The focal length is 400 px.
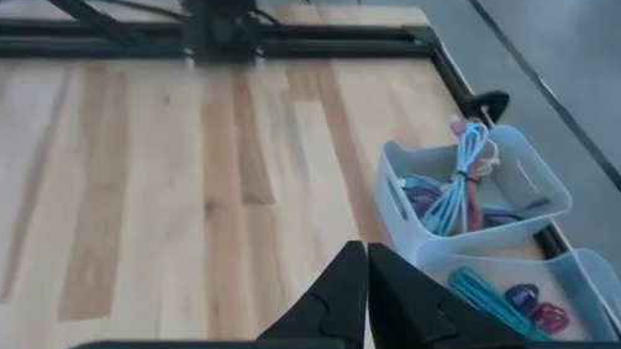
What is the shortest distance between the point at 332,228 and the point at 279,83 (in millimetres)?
267

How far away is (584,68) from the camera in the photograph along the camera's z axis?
2.420m

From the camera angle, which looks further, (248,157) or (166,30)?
(166,30)

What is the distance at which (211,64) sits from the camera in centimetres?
63.8

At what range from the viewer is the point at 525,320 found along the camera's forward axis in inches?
14.82

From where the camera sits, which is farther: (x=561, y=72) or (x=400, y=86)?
(x=561, y=72)

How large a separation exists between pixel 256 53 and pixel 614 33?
3113 mm

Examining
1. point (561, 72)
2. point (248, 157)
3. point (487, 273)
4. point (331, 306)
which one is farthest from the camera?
point (561, 72)

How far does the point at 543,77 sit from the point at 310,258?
239.9cm

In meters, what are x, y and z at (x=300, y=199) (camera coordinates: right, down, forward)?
(-0.011, 0.030, 0.493)

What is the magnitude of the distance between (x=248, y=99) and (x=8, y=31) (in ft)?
1.181

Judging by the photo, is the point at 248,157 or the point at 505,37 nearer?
the point at 248,157

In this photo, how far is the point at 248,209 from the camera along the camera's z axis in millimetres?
477

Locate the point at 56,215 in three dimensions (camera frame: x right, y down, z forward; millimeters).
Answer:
(-274, 44, 444)

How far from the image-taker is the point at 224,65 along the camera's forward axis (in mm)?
640

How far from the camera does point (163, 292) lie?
1.322 feet

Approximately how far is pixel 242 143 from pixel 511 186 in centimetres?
35.7

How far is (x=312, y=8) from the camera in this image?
763 mm

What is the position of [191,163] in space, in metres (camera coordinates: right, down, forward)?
(-0.147, -0.013, 0.510)

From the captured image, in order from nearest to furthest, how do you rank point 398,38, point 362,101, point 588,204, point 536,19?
point 362,101 → point 398,38 → point 588,204 → point 536,19

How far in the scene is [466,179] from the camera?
475 millimetres

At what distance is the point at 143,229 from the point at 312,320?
424 mm

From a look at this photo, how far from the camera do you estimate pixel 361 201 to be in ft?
1.645
